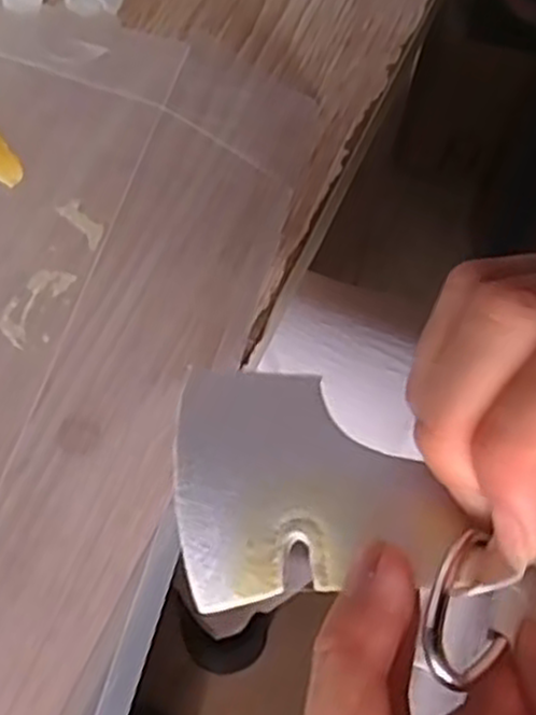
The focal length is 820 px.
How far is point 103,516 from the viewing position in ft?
0.811

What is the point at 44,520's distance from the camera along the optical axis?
0.245m

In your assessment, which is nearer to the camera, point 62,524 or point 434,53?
point 62,524

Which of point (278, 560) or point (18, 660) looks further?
point (18, 660)

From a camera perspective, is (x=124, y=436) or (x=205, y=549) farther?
(x=124, y=436)

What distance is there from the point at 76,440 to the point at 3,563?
41 mm

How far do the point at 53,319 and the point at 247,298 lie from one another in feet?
0.231

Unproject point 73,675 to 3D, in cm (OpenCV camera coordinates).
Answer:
(-5.3, 8.7, 22.9)

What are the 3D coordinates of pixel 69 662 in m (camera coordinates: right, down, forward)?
(-0.055, 0.084, 0.231)

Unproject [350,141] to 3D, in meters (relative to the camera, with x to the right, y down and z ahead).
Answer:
(0.032, -0.083, 0.313)

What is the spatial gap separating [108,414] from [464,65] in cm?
80.3

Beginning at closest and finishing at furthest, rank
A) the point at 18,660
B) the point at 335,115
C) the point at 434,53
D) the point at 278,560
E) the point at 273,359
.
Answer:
the point at 278,560 → the point at 18,660 → the point at 335,115 → the point at 273,359 → the point at 434,53

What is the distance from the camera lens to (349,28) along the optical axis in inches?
13.27

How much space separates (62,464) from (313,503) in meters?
0.108

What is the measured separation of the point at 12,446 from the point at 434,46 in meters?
0.803

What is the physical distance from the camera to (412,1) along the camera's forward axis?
1.135 feet

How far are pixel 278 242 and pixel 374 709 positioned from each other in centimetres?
18.7

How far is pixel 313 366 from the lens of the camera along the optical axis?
0.473 meters

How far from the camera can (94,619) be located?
0.775 feet

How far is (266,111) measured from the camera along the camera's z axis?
0.313 meters

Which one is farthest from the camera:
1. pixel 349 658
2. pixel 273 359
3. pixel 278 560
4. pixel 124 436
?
pixel 273 359

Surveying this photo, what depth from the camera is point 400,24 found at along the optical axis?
13.44 inches

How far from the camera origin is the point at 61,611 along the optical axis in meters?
0.236
